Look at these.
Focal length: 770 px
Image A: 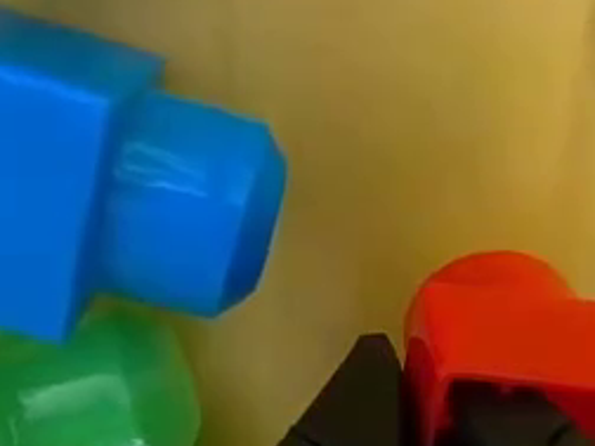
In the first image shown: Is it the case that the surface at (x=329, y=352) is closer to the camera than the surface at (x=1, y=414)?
no
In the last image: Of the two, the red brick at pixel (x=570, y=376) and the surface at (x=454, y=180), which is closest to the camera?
the red brick at pixel (x=570, y=376)
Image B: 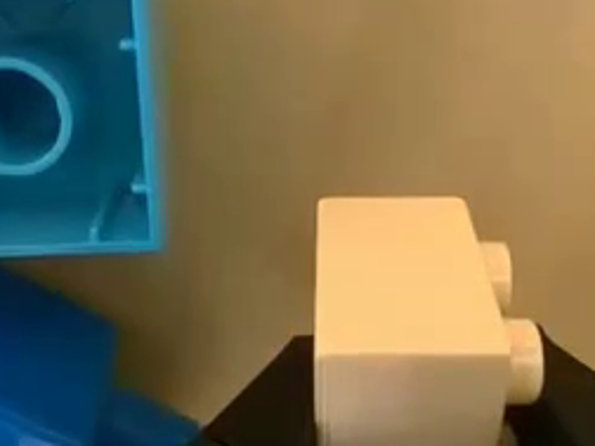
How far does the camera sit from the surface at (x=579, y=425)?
7.4 cm
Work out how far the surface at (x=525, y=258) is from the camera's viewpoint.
12.2 cm
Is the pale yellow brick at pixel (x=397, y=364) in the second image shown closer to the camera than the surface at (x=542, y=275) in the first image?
yes
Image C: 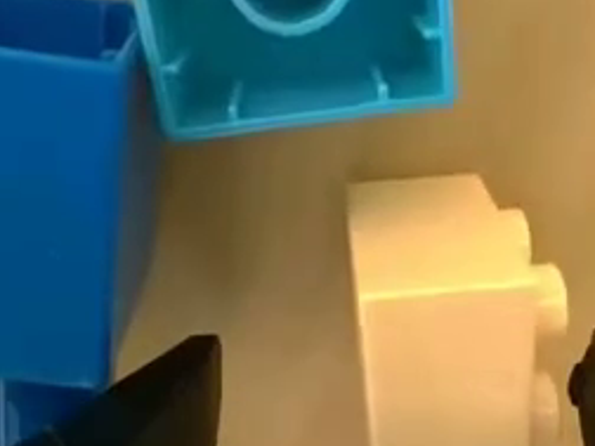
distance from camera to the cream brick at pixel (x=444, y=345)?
8.7 cm
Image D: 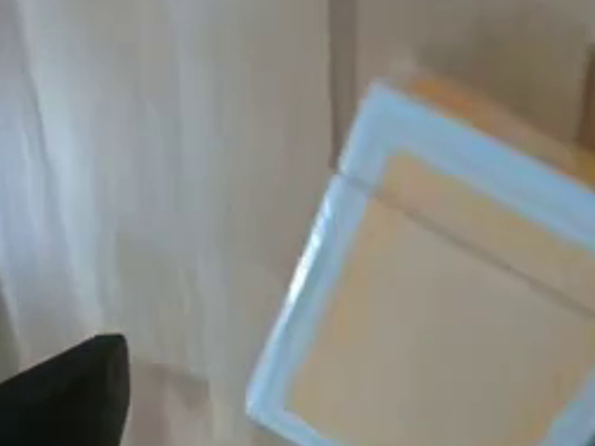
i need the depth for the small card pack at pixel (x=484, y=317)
14.3 cm
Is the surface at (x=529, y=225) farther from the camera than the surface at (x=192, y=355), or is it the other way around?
the surface at (x=192, y=355)
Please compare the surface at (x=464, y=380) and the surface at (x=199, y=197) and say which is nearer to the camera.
the surface at (x=464, y=380)
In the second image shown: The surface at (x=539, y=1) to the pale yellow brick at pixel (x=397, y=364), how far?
6.1 cm
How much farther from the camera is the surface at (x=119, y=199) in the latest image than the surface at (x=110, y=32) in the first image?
8.9 cm
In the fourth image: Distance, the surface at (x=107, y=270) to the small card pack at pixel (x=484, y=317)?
11.2 cm
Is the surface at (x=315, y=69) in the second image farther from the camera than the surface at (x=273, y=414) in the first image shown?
no
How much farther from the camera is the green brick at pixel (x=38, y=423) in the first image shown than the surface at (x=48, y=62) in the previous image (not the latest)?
3.0 cm
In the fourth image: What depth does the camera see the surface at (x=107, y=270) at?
21.3 cm
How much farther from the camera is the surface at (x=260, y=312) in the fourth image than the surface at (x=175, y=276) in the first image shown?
10.2 cm
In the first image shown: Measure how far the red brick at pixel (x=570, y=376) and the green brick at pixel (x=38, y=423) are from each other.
6.8 cm
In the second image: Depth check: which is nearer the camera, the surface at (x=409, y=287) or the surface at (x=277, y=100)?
the surface at (x=409, y=287)
